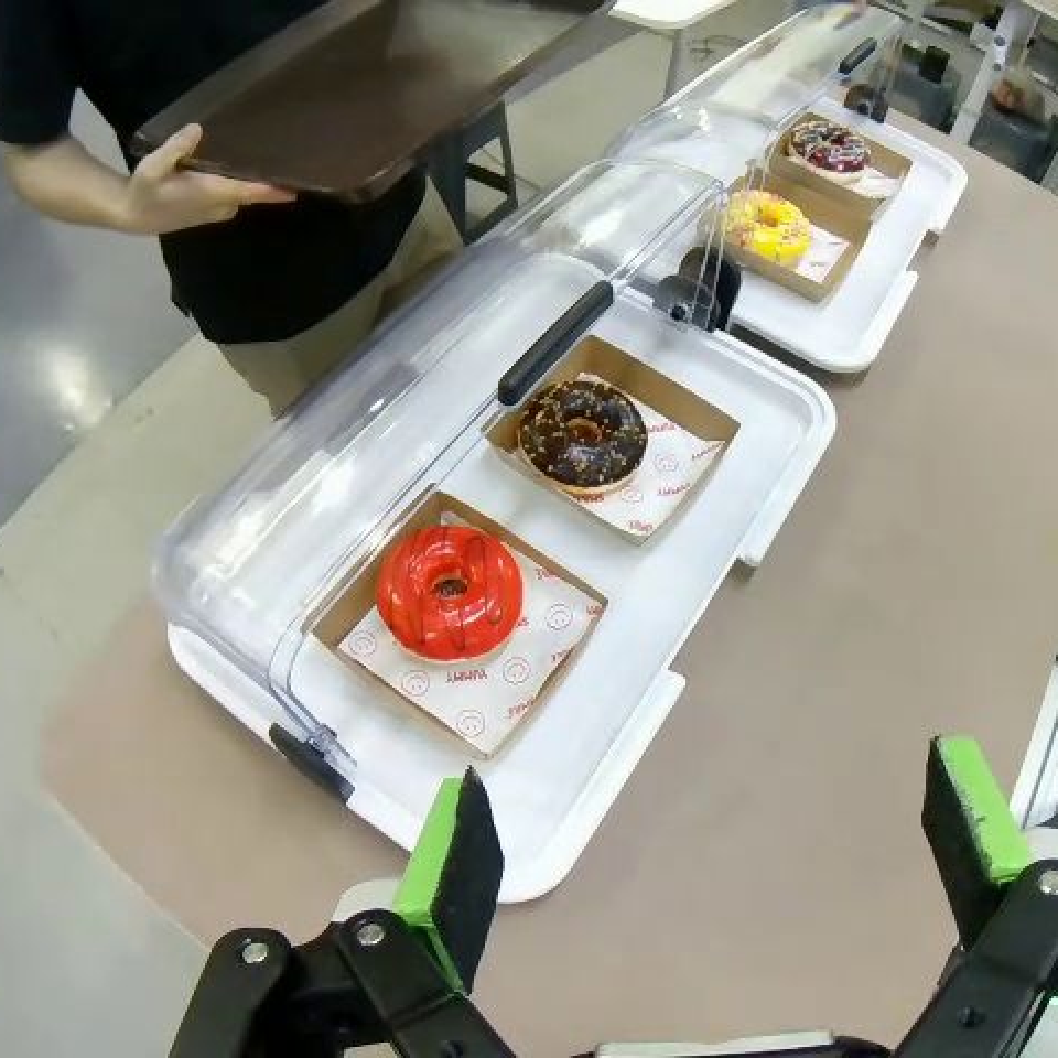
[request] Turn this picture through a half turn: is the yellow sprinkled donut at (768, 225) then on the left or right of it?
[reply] left
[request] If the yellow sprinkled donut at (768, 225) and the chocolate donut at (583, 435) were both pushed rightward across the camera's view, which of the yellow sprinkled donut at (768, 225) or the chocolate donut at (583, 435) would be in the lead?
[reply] the yellow sprinkled donut
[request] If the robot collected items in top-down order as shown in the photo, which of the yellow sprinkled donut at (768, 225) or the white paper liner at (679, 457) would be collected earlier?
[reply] the yellow sprinkled donut
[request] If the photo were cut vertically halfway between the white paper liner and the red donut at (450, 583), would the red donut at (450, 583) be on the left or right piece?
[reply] left
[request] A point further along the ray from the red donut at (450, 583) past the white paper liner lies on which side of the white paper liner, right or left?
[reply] right
